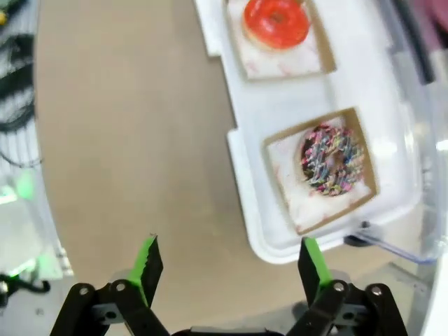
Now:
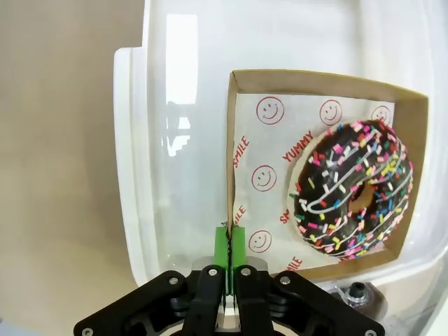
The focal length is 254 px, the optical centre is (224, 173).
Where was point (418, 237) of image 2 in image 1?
[396, 193]
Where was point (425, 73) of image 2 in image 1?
[372, 100]
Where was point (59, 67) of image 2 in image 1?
[182, 144]
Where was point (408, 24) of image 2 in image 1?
[357, 74]
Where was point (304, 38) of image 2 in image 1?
[306, 107]
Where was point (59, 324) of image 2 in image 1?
[187, 318]
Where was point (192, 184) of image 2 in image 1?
[272, 191]
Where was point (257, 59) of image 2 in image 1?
[287, 124]
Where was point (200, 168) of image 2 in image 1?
[274, 182]
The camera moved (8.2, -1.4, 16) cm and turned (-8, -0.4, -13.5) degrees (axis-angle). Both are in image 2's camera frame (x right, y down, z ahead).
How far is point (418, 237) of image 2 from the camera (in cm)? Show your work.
In image 1: (396, 193)
Lens distortion: too large to triangulate
Depth ≈ 19.7 cm
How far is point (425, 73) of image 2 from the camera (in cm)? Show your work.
In image 1: (372, 100)
Lens distortion: too large to triangulate
Depth ≈ 15.9 cm
